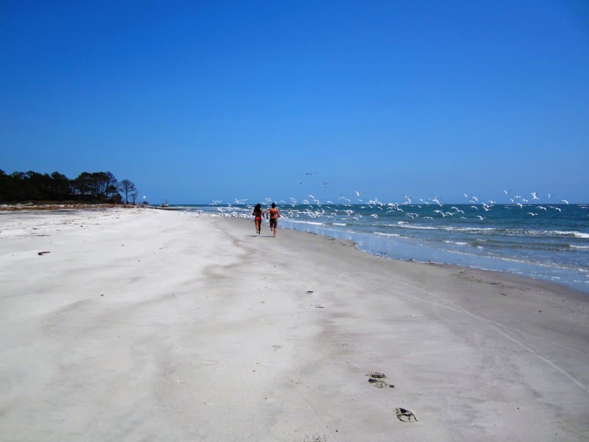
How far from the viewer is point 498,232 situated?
32.0m

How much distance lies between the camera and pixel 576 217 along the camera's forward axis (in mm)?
57031

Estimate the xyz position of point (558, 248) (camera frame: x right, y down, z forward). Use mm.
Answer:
(14022, 1483, 20797)

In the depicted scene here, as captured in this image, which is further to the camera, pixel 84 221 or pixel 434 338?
pixel 84 221

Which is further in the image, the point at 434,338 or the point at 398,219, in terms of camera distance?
the point at 398,219

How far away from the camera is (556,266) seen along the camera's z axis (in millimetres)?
15023

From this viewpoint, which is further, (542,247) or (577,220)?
(577,220)

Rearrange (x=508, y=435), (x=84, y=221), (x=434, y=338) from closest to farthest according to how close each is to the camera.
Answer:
1. (x=508, y=435)
2. (x=434, y=338)
3. (x=84, y=221)

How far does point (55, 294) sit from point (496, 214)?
76.5 meters

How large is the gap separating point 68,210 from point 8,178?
33.0m

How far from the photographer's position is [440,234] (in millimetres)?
29734

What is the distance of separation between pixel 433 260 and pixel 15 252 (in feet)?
46.5

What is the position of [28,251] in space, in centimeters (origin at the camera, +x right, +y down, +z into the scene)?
(-741, 86, 1090)

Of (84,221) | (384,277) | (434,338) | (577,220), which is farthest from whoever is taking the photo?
(577,220)

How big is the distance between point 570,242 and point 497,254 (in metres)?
9.17

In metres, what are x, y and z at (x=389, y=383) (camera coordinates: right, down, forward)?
(1.00, 1.71, 4.12)

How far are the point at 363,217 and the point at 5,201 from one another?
57650mm

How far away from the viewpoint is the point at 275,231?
22891 mm

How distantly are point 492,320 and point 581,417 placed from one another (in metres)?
3.33

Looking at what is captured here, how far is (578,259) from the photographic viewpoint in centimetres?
1675

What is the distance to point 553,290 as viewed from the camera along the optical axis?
33.4ft

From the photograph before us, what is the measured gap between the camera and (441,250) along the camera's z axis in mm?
19922

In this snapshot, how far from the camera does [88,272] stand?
858cm
